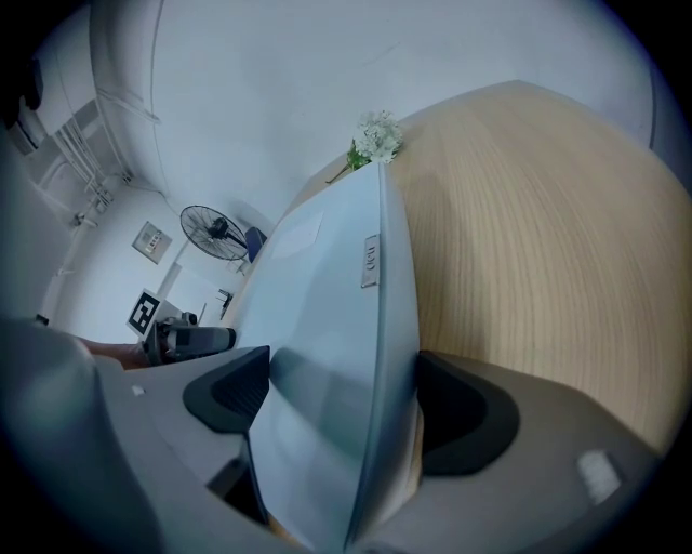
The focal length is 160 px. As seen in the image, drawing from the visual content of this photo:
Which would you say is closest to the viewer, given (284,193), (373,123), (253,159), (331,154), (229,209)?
(373,123)

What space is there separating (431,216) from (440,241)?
0.037 metres

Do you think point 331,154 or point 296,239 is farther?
point 331,154

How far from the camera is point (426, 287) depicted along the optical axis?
4.79 inches

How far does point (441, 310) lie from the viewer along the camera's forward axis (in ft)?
0.344

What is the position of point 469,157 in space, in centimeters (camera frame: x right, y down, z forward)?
(16.4, -15.2, 15.6)

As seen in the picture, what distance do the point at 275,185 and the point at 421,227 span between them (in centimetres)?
112.0

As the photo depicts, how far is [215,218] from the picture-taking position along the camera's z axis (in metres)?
1.481

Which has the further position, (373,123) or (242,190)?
(242,190)

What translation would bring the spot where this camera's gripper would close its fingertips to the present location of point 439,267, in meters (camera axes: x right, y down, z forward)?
(0.084, -0.058, 0.015)

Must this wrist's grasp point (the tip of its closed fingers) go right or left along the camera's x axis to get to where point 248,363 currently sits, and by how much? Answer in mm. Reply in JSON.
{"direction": "left", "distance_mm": 35}

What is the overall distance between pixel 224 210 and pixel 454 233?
2.104 meters

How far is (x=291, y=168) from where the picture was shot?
2.663 feet

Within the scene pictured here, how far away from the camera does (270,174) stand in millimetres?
897

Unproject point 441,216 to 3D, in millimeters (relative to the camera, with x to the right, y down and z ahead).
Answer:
(97, -56, 144)

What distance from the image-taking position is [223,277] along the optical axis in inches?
115.84

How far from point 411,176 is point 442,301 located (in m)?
0.199

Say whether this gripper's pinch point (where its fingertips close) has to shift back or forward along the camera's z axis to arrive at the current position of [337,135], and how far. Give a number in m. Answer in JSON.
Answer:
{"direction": "forward", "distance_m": 0.473}

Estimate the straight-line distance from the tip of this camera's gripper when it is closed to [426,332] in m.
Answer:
0.065

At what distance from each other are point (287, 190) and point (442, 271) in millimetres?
1124

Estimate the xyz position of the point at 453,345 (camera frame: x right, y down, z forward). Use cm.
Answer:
(6.9, 4.6, 8.8)

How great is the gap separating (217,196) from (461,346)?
2006 mm

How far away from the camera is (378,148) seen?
0.901 feet

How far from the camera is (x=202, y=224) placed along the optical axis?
1471 millimetres

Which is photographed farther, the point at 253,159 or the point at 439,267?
the point at 253,159

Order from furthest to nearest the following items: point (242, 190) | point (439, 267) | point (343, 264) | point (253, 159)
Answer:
1. point (242, 190)
2. point (253, 159)
3. point (439, 267)
4. point (343, 264)

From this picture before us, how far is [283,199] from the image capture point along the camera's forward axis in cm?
107.6
